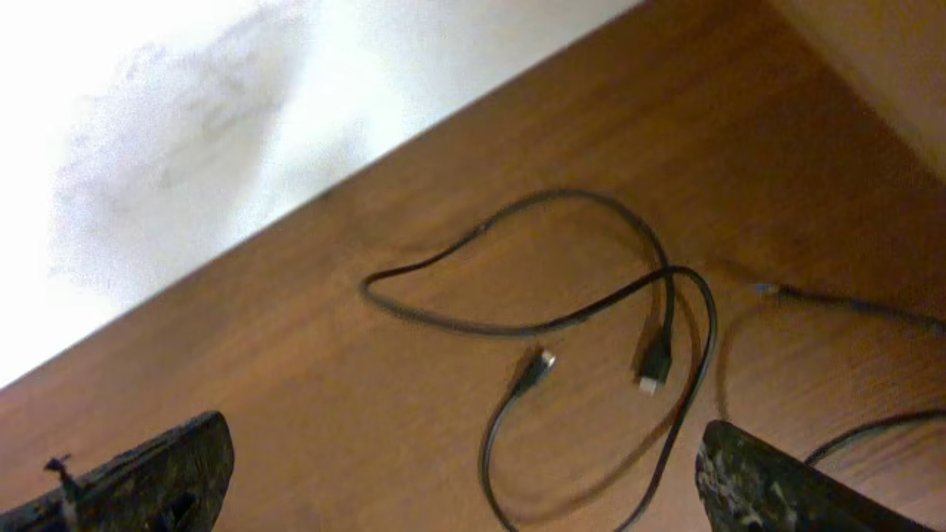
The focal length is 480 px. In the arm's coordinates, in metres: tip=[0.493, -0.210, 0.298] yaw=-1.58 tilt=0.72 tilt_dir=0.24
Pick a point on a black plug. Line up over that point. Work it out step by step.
Black plug: at (658, 361)
Where the gripper would land: (550, 407)
Error right in the picture ~ 0.085 m
Error up in the picture ~ 0.036 m
Picture right, in the arm's axes = (cos(yaw), sin(yaw)) = (cos(-1.58), sin(-1.58)) = (-0.009, -1.000)
Picture up, in the arm's axes = (-sin(yaw), cos(yaw)) = (1.000, -0.009)
Move = error right * picture right + error up * picture up = 0.085 * (-0.009, -1.000) + 0.036 * (1.000, -0.009) = (0.035, -0.085) m
Target = tip + move = (0.493, -0.210) + (0.035, -0.085) = (0.528, -0.295) m
Length of the move = sqrt(0.035**2 + (-0.085)**2) = 0.092 m
Lined up to begin with (within 0.02 m)? 0.092 >= 0.02, so no
